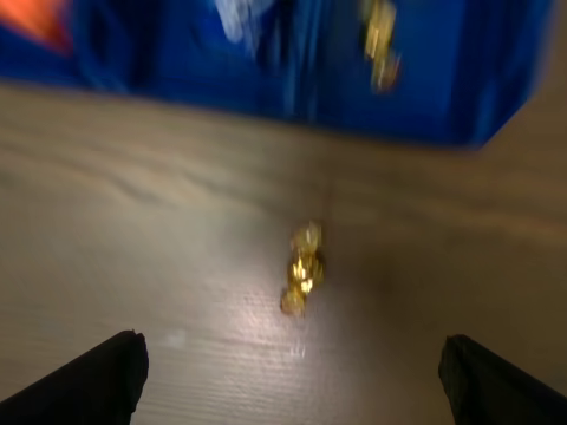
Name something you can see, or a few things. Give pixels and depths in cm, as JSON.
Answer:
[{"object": "gold-wrapped candy", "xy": [304, 270], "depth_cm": 24.9}]

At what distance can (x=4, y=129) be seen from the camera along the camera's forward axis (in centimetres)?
26.0

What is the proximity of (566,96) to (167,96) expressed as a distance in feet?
0.857

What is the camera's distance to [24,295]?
25.7cm

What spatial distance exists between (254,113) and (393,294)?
0.146 meters

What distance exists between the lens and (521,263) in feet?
0.825

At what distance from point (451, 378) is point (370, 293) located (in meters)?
0.154

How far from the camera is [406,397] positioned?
0.823 ft

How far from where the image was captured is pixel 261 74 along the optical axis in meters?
0.250

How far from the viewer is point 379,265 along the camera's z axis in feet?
0.830

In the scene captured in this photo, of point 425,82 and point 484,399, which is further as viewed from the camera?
point 425,82

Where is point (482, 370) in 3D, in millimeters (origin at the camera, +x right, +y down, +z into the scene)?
(45, 36, 85)

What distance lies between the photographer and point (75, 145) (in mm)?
259

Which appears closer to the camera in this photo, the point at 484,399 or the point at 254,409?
the point at 484,399

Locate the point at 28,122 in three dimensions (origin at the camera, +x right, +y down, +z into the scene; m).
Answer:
(-0.167, -0.059, 0.260)

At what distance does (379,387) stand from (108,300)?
18.7 cm

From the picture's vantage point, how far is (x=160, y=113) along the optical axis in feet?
0.847
